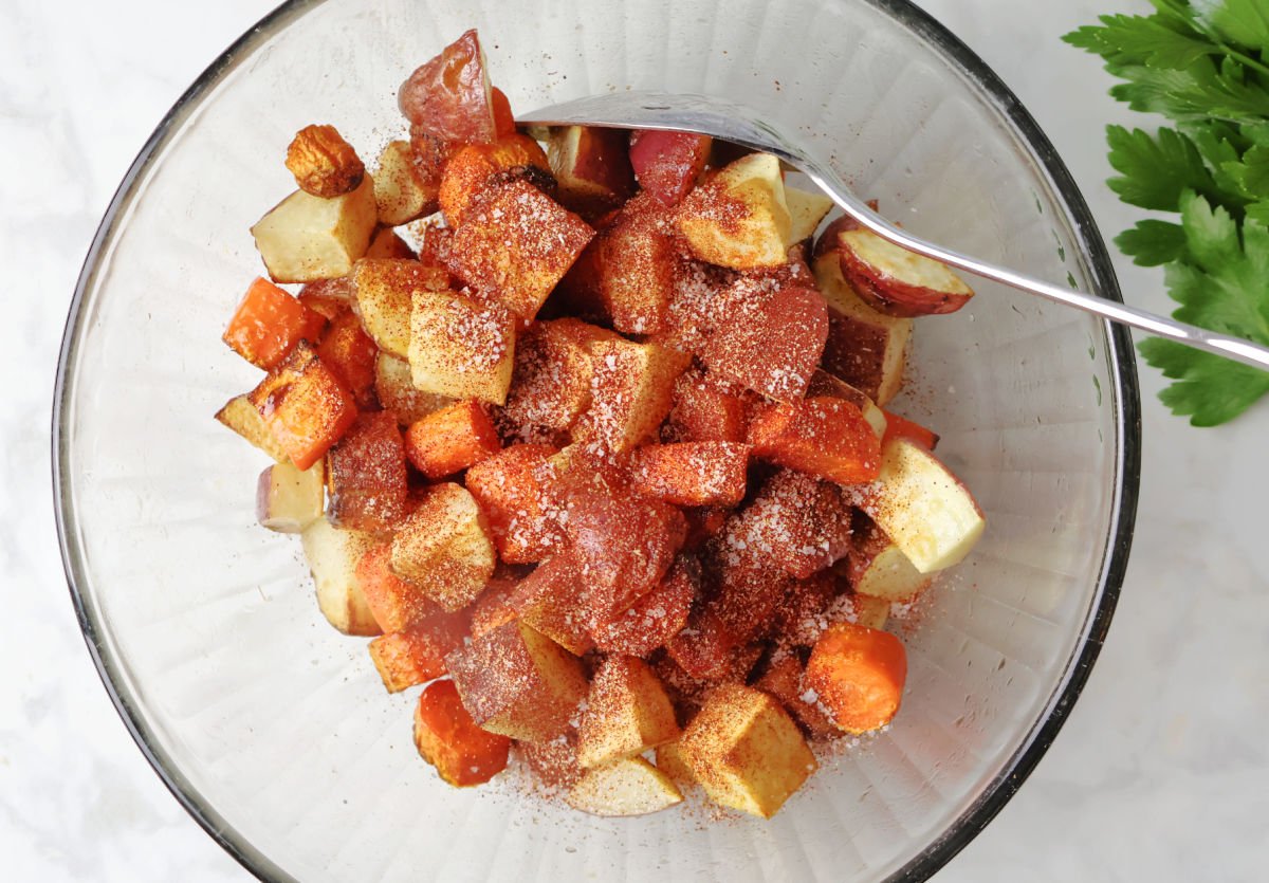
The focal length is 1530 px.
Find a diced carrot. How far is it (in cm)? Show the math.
Pixel: (819, 439)
Edge pixels: (750, 424), (880, 455)
Span in the image = √((880 - 750)² + (455 - 424)²) = 134 px
True span ≈ 2.7 cm
Distance from the camera = focal length · true span / span in the image = 1530 · 2.7 / 134 = 30.8 cm
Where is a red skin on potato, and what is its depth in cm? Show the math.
Pixel: (452, 94)
Edge pixels: (451, 141), (456, 39)
Span in the image = √((456 - 451)² + (141 - 39)²) = 102 px
True span ≈ 2.2 cm
Distance from the camera = focal length · true span / span in the image = 1530 · 2.2 / 102 = 33.0 cm
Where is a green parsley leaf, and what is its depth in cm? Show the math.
Pixel: (1141, 42)
Edge pixels: (1064, 37), (1218, 52)
Span in the image = √((1218 - 1064)² + (52 - 37)²) = 155 px
True span ≈ 3.4 cm
Distance from the camera = focal length · true span / span in the image = 1530 · 3.4 / 155 = 33.6 cm
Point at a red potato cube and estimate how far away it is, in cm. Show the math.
Pixel: (861, 336)
Edge pixels: (819, 255), (893, 398)
Span in the image = √((893 - 819)² + (398 - 255)²) = 161 px
True span ≈ 3.5 cm
Distance from the camera = focal length · true span / span in the image = 1530 · 3.5 / 161 = 33.3 cm
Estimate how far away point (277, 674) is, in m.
0.366
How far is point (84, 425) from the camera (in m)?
0.356
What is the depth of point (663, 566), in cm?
31.3
